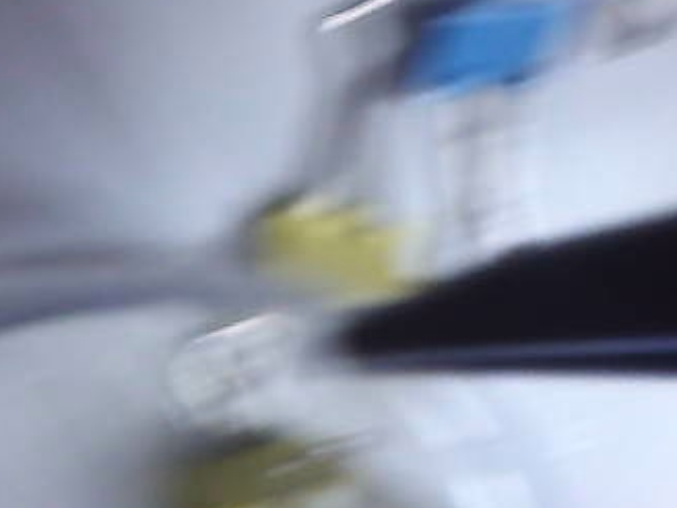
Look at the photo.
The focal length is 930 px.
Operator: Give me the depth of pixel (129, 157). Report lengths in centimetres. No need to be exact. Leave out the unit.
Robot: 13
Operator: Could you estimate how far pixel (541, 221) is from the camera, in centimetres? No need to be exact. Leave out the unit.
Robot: 17
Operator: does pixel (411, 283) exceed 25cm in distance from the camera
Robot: no
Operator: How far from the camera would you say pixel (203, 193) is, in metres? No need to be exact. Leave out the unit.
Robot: 0.14
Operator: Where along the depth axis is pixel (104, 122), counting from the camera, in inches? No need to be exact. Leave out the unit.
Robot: 5
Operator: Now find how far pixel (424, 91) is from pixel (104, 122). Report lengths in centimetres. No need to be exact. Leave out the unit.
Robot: 5
